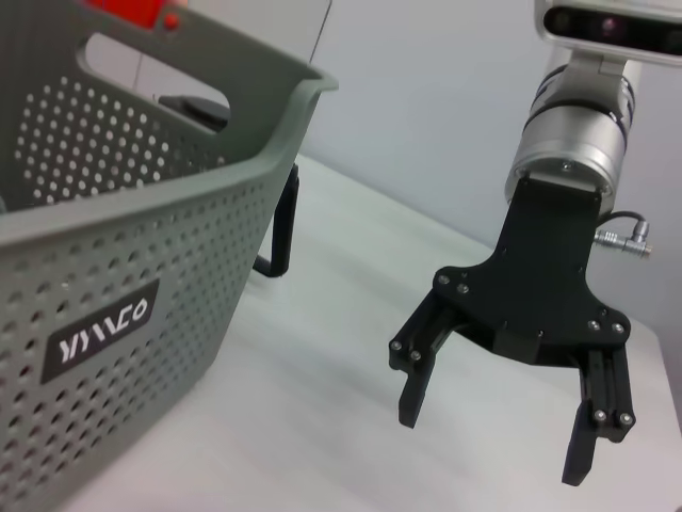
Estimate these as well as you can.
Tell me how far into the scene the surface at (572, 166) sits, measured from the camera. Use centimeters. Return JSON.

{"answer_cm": 36.7}

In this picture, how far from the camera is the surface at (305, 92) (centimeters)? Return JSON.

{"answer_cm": 30.0}

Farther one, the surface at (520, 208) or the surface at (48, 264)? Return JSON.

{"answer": "surface at (520, 208)"}

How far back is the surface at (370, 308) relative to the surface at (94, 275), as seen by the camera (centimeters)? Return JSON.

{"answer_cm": 36.2}

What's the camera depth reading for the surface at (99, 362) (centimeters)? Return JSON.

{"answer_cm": 24.3}

